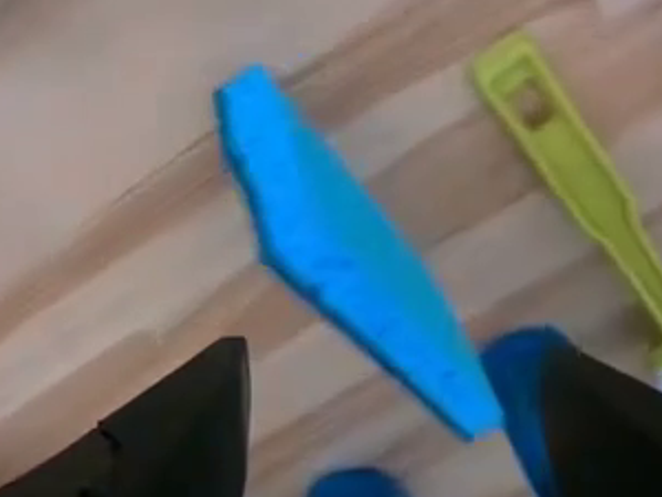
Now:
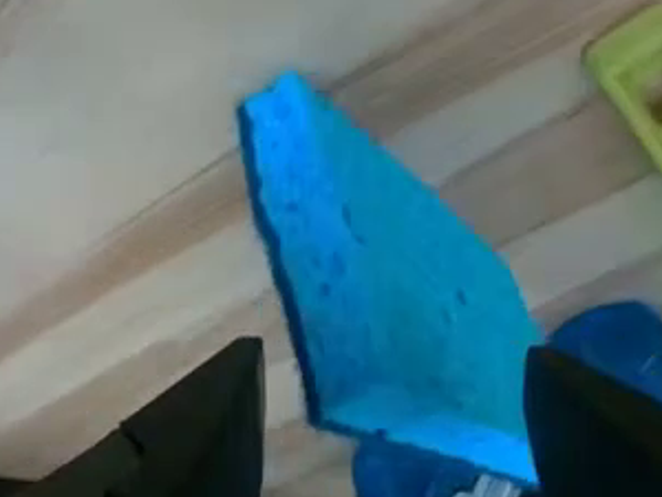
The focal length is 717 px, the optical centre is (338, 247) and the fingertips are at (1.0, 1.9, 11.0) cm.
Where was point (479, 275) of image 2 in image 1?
[419, 275]
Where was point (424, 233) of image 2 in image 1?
[371, 226]
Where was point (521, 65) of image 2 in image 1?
[424, 76]
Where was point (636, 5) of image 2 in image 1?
[501, 31]
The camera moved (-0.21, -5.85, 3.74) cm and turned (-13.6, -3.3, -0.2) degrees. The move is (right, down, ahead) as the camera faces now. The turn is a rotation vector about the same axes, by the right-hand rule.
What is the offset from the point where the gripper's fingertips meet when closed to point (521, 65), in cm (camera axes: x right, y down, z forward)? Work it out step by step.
Match in image 1: (424, 76)
Lens distortion: small
Corrected for the turn = (424, 76) rotated by (13.6, 3.3, 0.2) degrees = (477, -121)
Parallax in y = -121 − 65 = -186 px
Pixels from centre = -121 − 247 = -368 px
Depth = (focal length × move down − pixels from centre × move ahead) ÷ parallax = (717 × (-5.85) − (-368) × 3.74) ÷ (-186) = (-4194.45 − (-1376.32)) ÷ (-186) = -2818.13 ÷ (-186) = 15.2 cm
Right of the camera = (x − centre x) × depth ÷ focal length = (521 − 338) × 15.2 ÷ 717 = 3.9 cm
Down from the camera = (y − centre y) × depth ÷ focal length = (65 − 247) × 15.2 ÷ 717 = -3.9 cm
Offset = (right, down, depth) − fingertips = (3.9, -3.9, 15.2) − (1.0, 1.9, 11.0) = (2.9, -5.8, 4.2) cm
Between the fingers? no
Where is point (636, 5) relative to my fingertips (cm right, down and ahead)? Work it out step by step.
Match in image 1: (501, 31)
Lens distortion: small
Corrected for the turn = (501, 31) rotated by (13.6, 3.3, 0.2) degrees = (567, -178)
Parallax in y = -178 − 5 = -183 px
Pixels from centre = -178 − 247 = -425 px
Depth = (focal length × move down − pixels from centre × move ahead) ÷ parallax = (717 × (-5.85) − (-425) × 3.74) ÷ (-183) = (-4194.45 − (-1589.5)) ÷ (-183) = -2604.95 ÷ (-183) = 14.2 cm
Right of the camera = (x − centre x) × depth ÷ focal length = (636 − 338) × 14.2 ÷ 717 = 5.9 cm
Down from the camera = (y − centre y) × depth ÷ focal length = (5 − 247) × 14.2 ÷ 717 = -4.8 cm
Offset = (right, down, depth) − fingertips = (5.9, -4.8, 14.2) − (1.0, 1.9, 11.0) = (4.9, -6.7, 3.2) cm
Between the fingers? no
